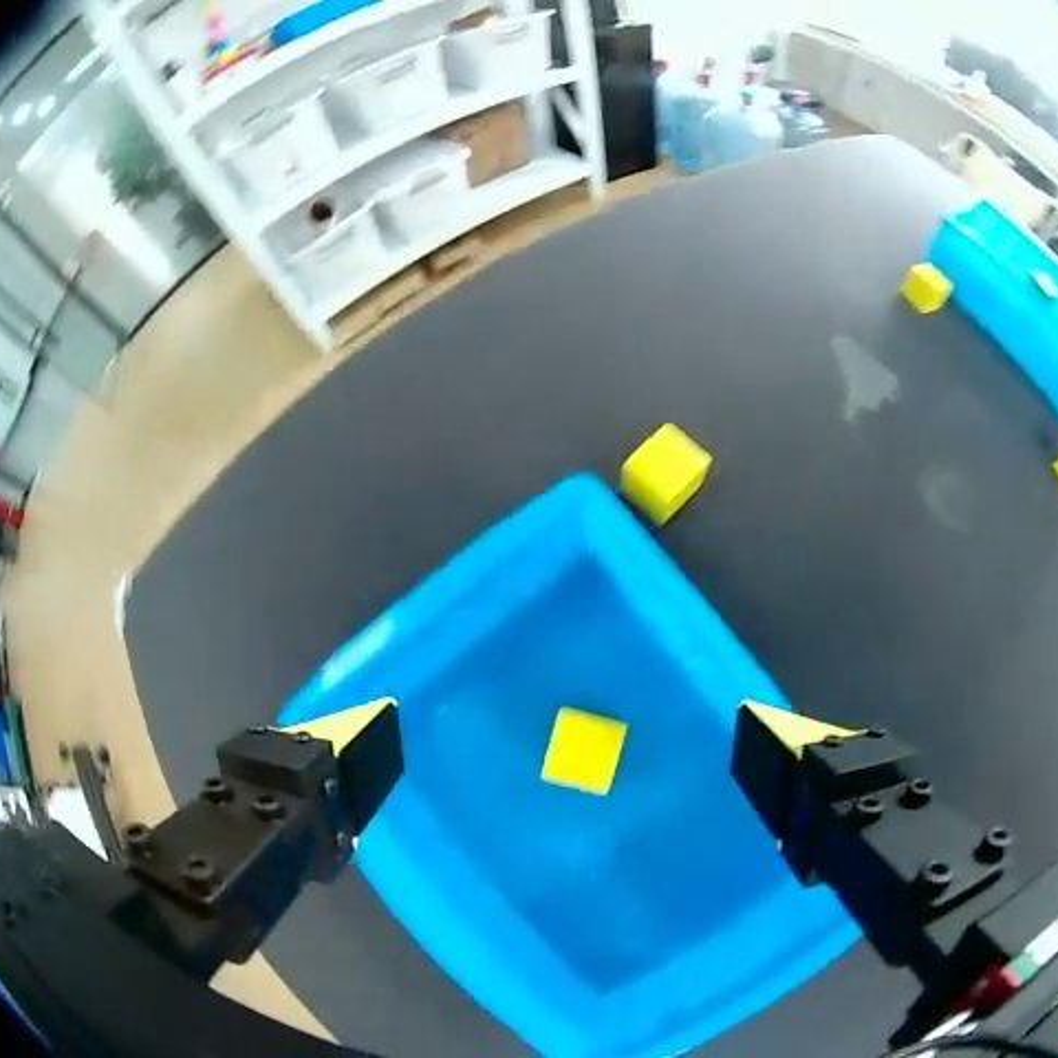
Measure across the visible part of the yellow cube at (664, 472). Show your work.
Real span ≈ 3.4 cm
Edge pixels: (639, 447), (689, 497)
Span in the image = √((689 − 639)² + (497 − 447)²) = 71 px
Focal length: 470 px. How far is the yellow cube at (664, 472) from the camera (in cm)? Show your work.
Depth = focal length × real span / span in the image = 470 × 3.4 / 71 = 22.5 cm
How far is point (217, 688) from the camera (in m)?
0.239
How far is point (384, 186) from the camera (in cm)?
97.5
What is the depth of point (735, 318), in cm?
27.6
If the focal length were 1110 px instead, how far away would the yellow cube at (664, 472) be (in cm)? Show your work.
Depth = focal length × real span / span in the image = 1110 × 3.4 / 71 = 53.2 cm
